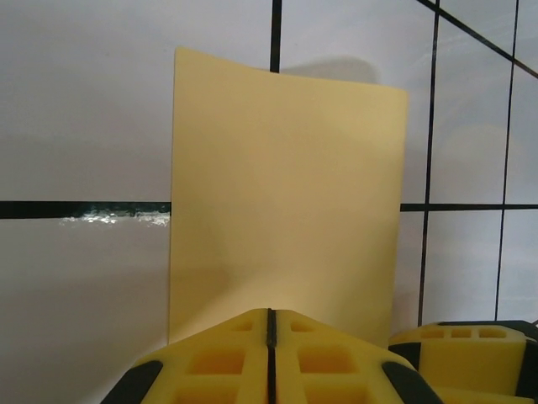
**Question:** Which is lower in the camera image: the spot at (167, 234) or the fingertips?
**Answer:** the fingertips

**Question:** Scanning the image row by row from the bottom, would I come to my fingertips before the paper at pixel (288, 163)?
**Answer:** yes

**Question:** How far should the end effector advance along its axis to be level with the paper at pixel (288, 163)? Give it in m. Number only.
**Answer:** 0.042

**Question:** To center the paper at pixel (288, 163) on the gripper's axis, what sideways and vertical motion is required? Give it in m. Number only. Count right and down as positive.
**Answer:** [0.006, -0.033]

